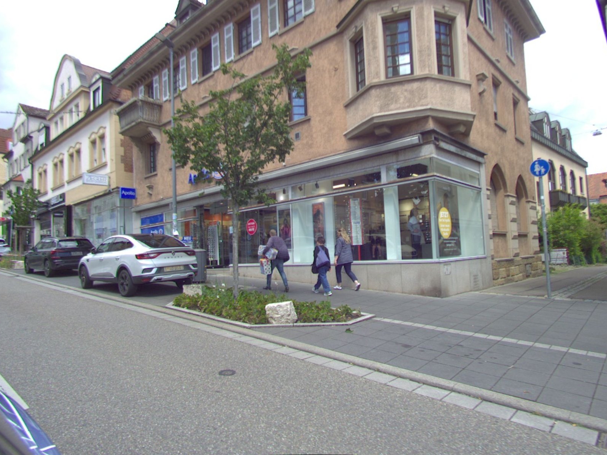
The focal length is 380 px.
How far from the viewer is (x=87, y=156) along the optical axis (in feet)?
81.0

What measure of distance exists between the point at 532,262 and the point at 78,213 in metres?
27.2

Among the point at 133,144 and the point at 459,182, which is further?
the point at 133,144

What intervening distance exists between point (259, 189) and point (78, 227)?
23.2 meters

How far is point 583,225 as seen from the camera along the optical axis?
2429 cm

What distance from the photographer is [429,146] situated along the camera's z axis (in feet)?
29.5

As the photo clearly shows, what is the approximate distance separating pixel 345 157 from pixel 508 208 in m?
6.88

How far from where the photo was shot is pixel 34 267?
16.0 m

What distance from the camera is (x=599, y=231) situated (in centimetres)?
2651

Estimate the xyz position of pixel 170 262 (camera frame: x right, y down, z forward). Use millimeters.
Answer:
(-3370, 877, 9762)

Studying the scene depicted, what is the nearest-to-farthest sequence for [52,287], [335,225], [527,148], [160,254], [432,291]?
1. [432,291]
2. [160,254]
3. [335,225]
4. [52,287]
5. [527,148]

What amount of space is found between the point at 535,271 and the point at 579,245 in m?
12.3

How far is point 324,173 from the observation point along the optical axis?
11169mm

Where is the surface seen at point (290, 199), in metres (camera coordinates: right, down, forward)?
(-0.43, -0.94, 12.93)

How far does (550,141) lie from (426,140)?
2416cm

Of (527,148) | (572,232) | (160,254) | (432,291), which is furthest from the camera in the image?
(572,232)

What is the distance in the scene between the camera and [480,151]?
11.0 m

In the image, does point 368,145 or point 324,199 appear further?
point 324,199

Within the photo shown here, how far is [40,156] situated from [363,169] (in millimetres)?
30975

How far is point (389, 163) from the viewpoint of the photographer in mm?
9743

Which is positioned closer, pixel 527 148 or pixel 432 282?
pixel 432 282

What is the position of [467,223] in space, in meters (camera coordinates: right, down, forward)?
(5.05, -0.11, 11.42)

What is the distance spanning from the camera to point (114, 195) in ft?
71.8
